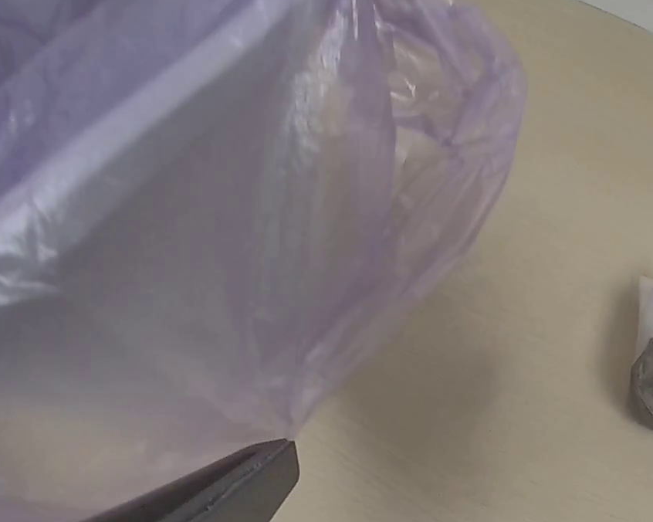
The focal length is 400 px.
[request] i need the depth for the spot at pixel (391,521)
[1] 142 mm [2] 227 mm
[reply] 2
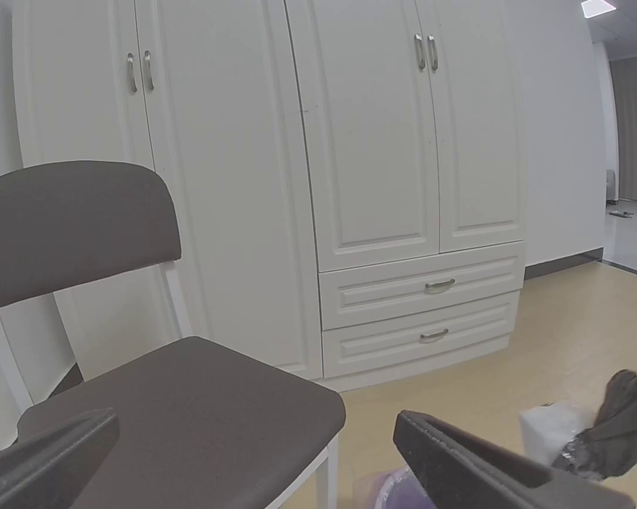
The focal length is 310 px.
[request] i need the depth for the spot at pixel (350,103)
[1] 486 mm [2] 792 mm
[reply] 2
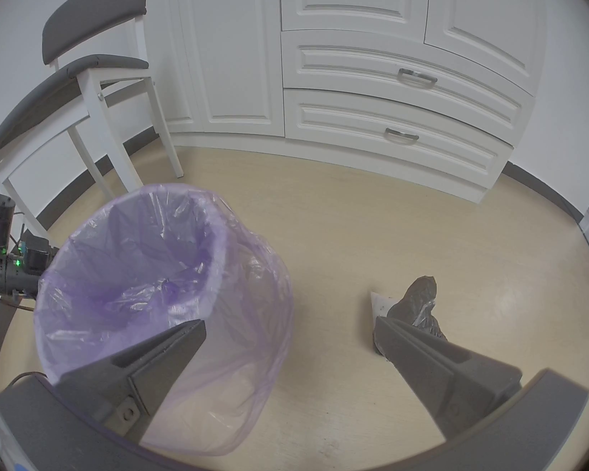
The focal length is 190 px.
[request] i need the depth for the spot at pixel (170,76)
[1] 533 mm [2] 263 mm
[reply] 1
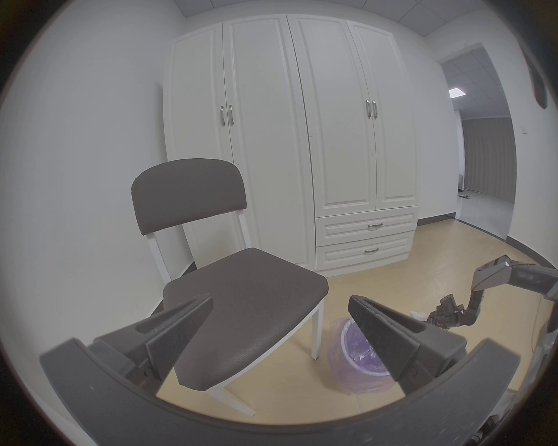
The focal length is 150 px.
[request] i need the depth for the spot at pixel (325,355)
[1] 226 mm [2] 490 mm
[reply] 2
